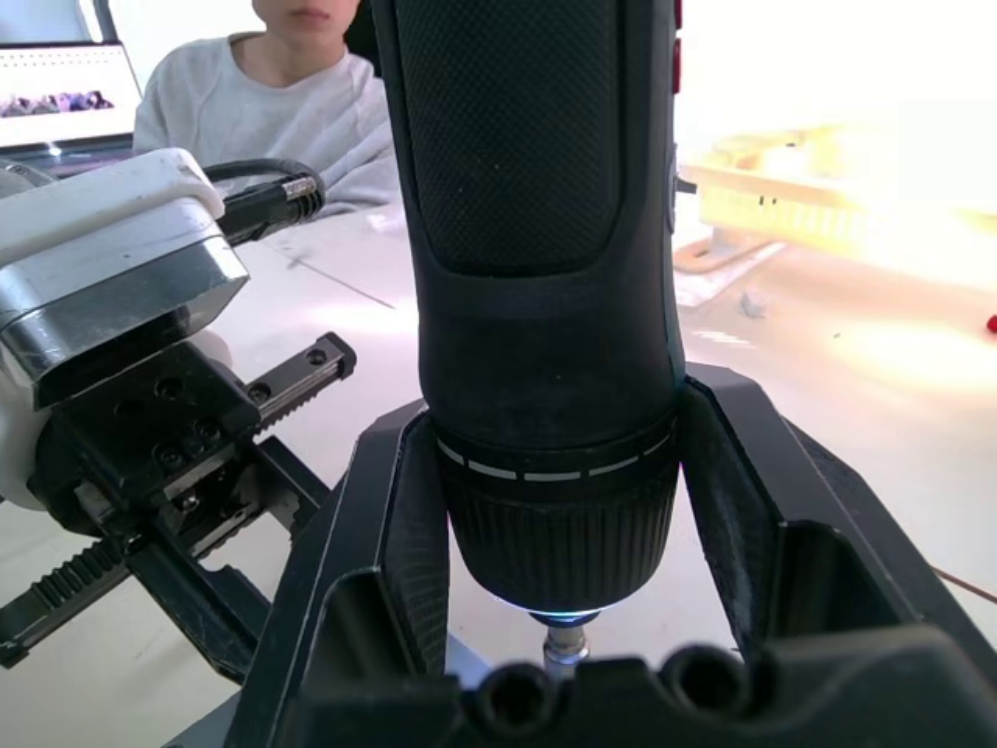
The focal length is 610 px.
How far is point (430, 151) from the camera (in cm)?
6.8
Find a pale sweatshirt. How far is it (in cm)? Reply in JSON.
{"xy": [327, 123], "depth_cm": 84.6}
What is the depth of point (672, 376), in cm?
8.1
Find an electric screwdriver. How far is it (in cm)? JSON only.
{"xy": [531, 108], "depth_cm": 6.2}
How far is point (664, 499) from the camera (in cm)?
9.0
